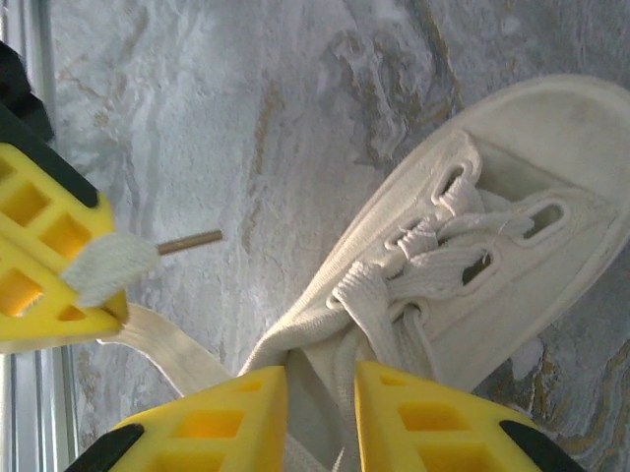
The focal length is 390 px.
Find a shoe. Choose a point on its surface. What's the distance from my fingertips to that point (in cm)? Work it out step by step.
Where the fingertips would meet: at (320, 381), depth ≈ 9.3 cm
Shoe: at (499, 220), depth ≈ 13.7 cm
Ahead = object depth - fingertip depth = 13.7 - 9.3 = 4.4 cm
Right of the fingertips ≈ 6.5 cm
Down from the fingertips ≈ -4.1 cm
Total distance = √(ahead² + right² + down²) = √(4.4² + 6.5² + (-4.1)²) = 8.9 cm
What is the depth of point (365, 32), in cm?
25.5
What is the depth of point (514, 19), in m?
0.218
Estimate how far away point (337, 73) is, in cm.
25.6
